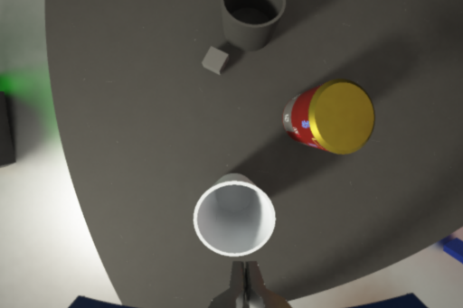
the spot at (126, 8) left or right of hand: Left
jaw tip to the cup at pixel (234, 216) distance: 19.1 centimeters
TCP correction for the can: Right: 7.7 centimeters; up: 8.6 centimeters
fingertip approach distance the can: 8.0 centimeters
forward gap from the gripper tips along the gripper's axis to the cube: 17.9 centimeters
sideways offset of the cube from fingertips: Left: 2.5 centimeters
Camera frame vertical offset sign from the gripper axis for the cube: Up
